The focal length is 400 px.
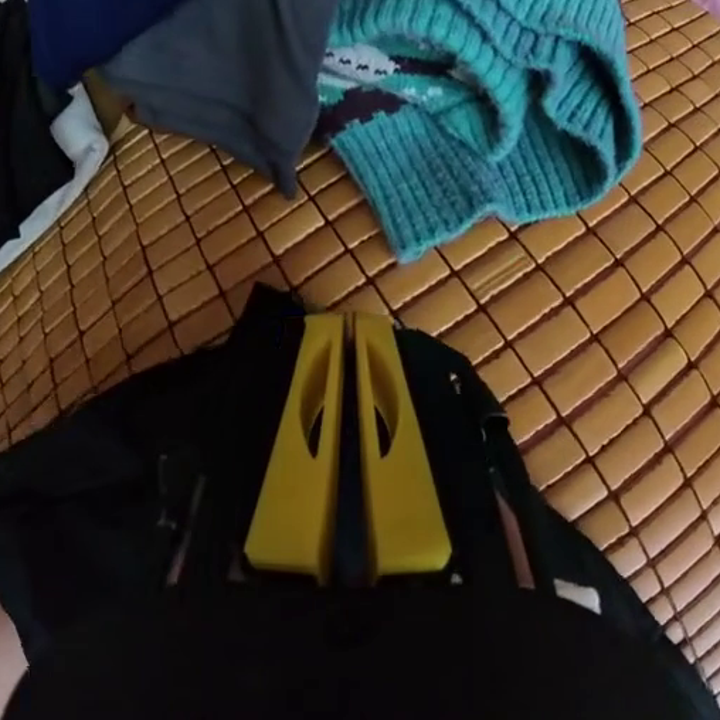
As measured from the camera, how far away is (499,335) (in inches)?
8.36

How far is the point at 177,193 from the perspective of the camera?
278 mm

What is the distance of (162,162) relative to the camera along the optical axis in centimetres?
28.7

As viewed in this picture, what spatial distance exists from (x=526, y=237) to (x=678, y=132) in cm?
16.8

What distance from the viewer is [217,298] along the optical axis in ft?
0.82

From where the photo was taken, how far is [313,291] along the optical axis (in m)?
0.24

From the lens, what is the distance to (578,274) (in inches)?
8.24

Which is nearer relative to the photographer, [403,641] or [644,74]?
[403,641]

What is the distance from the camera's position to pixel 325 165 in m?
0.25

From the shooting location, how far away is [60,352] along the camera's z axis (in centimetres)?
27.4

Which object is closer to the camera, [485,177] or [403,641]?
[403,641]

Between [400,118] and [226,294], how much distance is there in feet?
0.53

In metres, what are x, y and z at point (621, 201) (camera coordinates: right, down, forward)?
(0.169, -0.097, 0.211)

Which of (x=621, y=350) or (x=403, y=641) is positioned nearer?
(x=403, y=641)

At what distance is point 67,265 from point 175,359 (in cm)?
16.7

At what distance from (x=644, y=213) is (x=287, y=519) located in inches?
10.57

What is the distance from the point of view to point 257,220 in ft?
0.84

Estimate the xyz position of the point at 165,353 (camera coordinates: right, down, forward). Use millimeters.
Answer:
(-132, -2, 251)

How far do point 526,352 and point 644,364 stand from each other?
2.83 inches

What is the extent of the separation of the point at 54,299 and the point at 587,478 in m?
0.42

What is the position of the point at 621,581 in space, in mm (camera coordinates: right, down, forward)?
(139, 122, 172)
